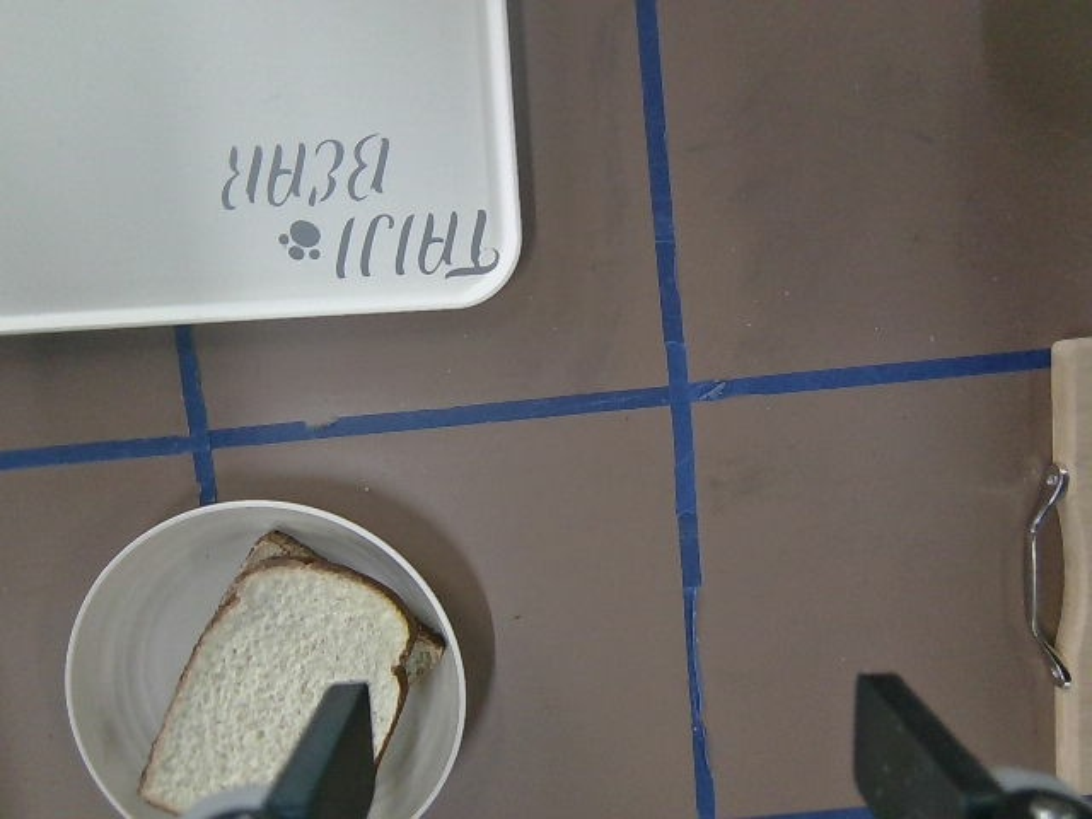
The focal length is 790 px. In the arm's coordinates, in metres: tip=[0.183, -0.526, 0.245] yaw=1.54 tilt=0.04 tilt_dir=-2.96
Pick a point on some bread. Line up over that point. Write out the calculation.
Bread: pixel (301, 623)
Spot straight below the gripper: (578, 495)
Offset right in the image ≈ -0.136 m
Offset up in the image ≈ -0.057 m
Image right, in the arm's axes = (cos(yaw), sin(yaw)) = (cos(1.54), sin(1.54)) = (0.031, 1.000)
Image up, in the arm's axes = (-sin(yaw), cos(yaw)) = (-1.000, 0.031)
Move = offset right · image right + offset up · image up = -0.136 · (0.031, 1.000) + (-0.057) · (-1.000, 0.031) = (0.053, -0.138) m
Target = tip + move = (0.183, -0.526) + (0.053, -0.138) = (0.236, -0.664) m
Distance to move = √(0.053² + (-0.138)²) = 0.148 m
Lined up before moving (within 0.02 m)? 0.148 ≥ 0.02, so no
